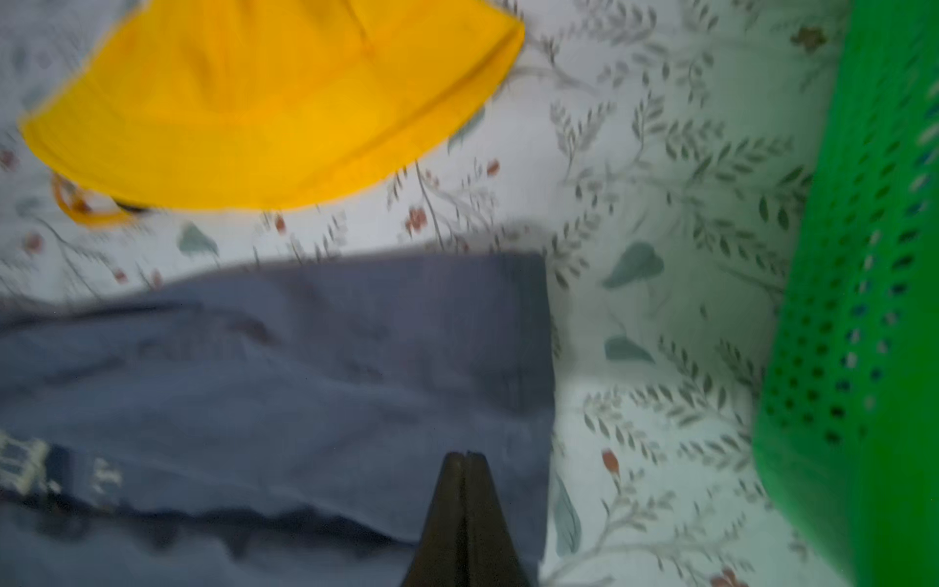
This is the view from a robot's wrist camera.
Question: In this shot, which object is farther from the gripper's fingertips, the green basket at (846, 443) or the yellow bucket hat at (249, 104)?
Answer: the yellow bucket hat

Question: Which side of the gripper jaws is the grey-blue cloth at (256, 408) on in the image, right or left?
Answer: left

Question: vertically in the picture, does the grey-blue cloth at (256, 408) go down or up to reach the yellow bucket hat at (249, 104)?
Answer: up

